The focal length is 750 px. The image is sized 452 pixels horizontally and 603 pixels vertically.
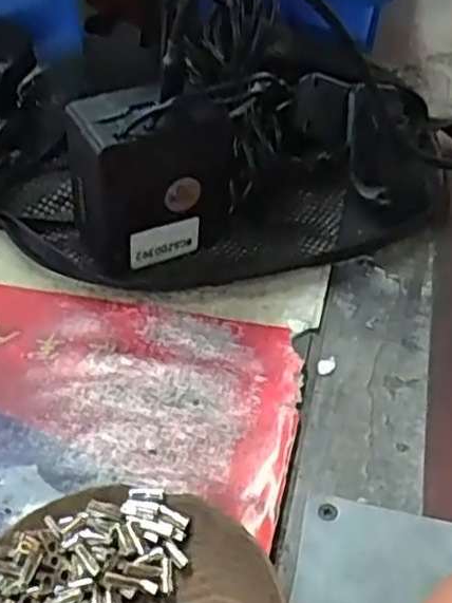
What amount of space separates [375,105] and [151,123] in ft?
0.454

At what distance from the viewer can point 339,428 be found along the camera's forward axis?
33.2 cm

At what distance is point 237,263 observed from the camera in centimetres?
40.2

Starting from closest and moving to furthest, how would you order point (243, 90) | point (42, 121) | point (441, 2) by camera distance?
1. point (243, 90)
2. point (42, 121)
3. point (441, 2)

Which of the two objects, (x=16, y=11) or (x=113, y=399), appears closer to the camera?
(x=113, y=399)

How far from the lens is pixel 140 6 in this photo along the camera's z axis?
0.424 metres

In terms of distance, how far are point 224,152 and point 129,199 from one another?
5.5cm

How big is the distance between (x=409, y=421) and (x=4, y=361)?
0.191 m

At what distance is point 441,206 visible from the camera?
0.439 metres

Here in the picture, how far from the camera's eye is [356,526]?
0.939ft

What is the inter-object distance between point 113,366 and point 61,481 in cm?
6.6

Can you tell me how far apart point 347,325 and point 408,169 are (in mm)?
106

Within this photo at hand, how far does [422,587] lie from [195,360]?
0.484 ft

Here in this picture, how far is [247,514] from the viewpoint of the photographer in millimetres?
297

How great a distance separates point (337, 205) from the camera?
0.438m

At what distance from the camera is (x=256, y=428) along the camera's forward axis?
32.9 centimetres

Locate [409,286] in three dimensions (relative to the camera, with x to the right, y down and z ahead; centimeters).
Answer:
(9.7, -0.7, 39.6)

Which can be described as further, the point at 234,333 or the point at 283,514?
the point at 234,333

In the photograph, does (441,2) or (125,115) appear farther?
(441,2)

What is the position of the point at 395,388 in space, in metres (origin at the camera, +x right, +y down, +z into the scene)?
(0.079, 0.041, 0.348)

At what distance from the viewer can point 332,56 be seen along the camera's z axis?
0.478 metres

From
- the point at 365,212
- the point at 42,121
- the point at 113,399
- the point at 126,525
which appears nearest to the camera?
the point at 126,525

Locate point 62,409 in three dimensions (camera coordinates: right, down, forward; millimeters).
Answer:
(-74, 49, 339)
